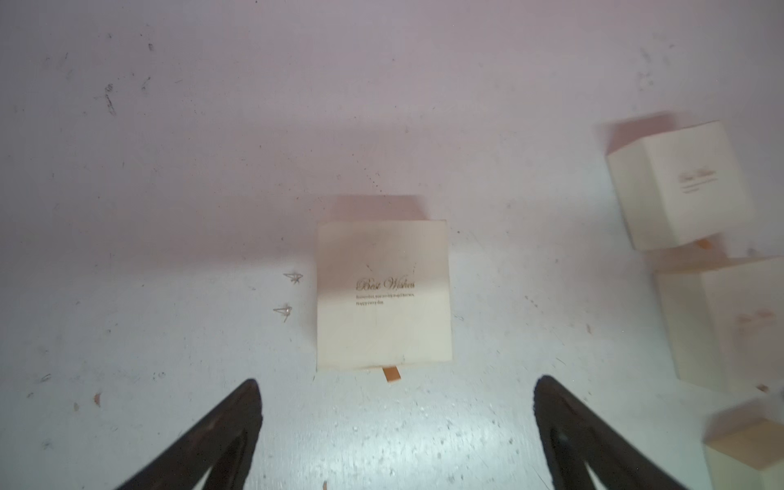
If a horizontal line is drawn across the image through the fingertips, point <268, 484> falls below it.
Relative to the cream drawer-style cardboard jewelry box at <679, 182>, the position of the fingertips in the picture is lower.
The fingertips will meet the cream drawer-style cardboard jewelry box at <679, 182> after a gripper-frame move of 24 centimeters to the right, 2 centimeters up and 16 centimeters forward.
